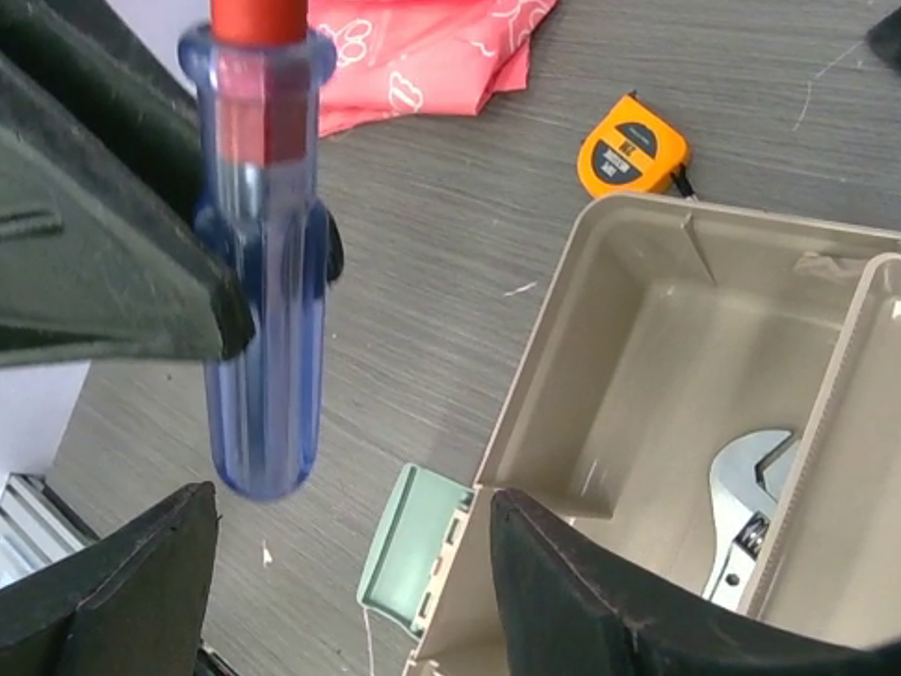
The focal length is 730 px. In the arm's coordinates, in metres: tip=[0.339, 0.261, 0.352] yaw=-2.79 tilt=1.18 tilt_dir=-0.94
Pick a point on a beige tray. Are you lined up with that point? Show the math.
Beige tray: at (864, 563)
Where the gripper would land, going straight down: (350, 502)
Gap right in the image: about 0.088 m
Gap up in the image: about -0.010 m
Image right, in the arm's axes = (cos(yaw), sin(yaw)) = (cos(-2.79), sin(-2.79)) = (-0.939, -0.344)
Image up, in the arm's axes = (-sin(yaw), cos(yaw)) = (0.344, -0.939)
Move = gap right * image right + gap up * image up = 0.088 * (-0.939, -0.344) + (-0.010) * (0.344, -0.939) = (-0.086, -0.021) m
Goal = tip + move = (0.339, 0.261) + (-0.086, -0.021) = (0.253, 0.240) m
Length of the move = sqrt((-0.086)^2 + (-0.021)^2) = 0.089 m
Lined up (within 0.02 m)? 0.089 >= 0.02, so no
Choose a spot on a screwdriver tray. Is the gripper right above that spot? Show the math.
Screwdriver tray: at (695, 327)
Where the gripper would land, going straight down: (350, 502)
Gap right in the image: about 0.022 m
Gap up in the image: about 0.129 m
Image right, in the arm's axes = (cos(yaw), sin(yaw)) = (cos(-2.79), sin(-2.79)) = (-0.939, -0.344)
Image up, in the arm's axes = (-sin(yaw), cos(yaw)) = (0.344, -0.939)
Move = gap right * image right + gap up * image up = 0.022 * (-0.939, -0.344) + 0.129 * (0.344, -0.939) = (0.024, -0.129) m
Goal = tip + move = (0.339, 0.261) + (0.024, -0.129) = (0.363, 0.132) m
Length of the move = sqrt(0.024^2 + (-0.129)^2) = 0.131 m
Lined up (within 0.02 m)? 0.131 >= 0.02, so no
